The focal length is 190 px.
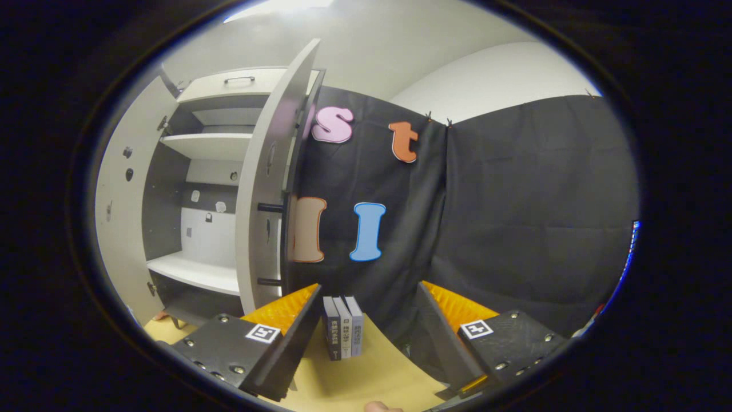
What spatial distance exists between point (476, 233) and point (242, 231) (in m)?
0.795

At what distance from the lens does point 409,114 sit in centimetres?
89.9

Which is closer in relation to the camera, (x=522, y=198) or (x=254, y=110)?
(x=254, y=110)

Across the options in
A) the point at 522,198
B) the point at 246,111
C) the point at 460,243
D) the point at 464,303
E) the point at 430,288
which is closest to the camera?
the point at 464,303

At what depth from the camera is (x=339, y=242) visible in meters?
0.758

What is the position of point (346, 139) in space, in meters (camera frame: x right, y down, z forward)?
(-0.092, -0.355, 0.761)

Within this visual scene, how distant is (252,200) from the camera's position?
6.04 inches

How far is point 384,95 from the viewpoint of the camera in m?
1.715

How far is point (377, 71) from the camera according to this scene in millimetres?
1293

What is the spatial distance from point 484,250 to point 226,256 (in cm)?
102.4

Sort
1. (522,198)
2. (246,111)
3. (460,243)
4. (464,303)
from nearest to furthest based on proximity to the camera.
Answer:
(464,303)
(246,111)
(522,198)
(460,243)

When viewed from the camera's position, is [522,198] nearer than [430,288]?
No

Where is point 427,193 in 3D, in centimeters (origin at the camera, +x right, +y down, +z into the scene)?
(29.2, -8.9, 85.0)

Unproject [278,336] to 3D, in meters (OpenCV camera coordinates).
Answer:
(-0.044, 0.072, 0.062)

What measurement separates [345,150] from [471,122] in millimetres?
698

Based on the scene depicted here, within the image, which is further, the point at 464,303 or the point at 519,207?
the point at 519,207

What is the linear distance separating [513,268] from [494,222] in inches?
8.79

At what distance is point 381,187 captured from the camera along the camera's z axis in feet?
2.669

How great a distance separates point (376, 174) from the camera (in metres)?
0.803

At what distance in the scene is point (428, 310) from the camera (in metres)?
0.107

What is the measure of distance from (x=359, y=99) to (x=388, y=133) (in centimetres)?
27.7

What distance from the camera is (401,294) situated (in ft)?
2.755

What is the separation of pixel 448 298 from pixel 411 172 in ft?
2.685
